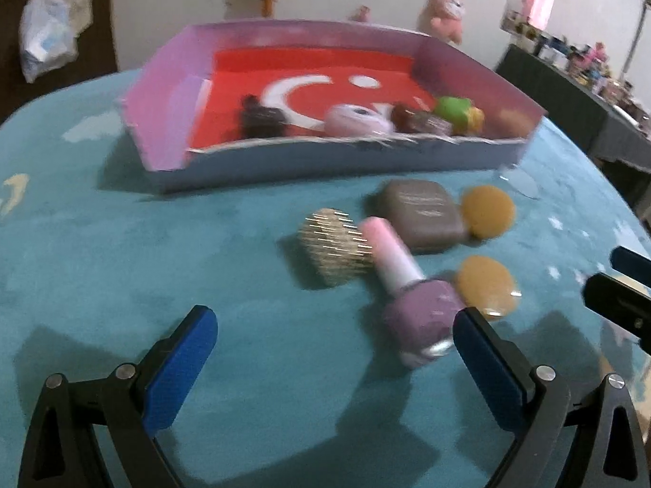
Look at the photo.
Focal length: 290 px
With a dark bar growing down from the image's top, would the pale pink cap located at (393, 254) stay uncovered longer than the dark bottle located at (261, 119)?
yes
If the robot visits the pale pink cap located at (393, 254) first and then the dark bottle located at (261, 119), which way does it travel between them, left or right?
left
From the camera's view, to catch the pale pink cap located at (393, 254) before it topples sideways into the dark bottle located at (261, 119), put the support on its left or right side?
left
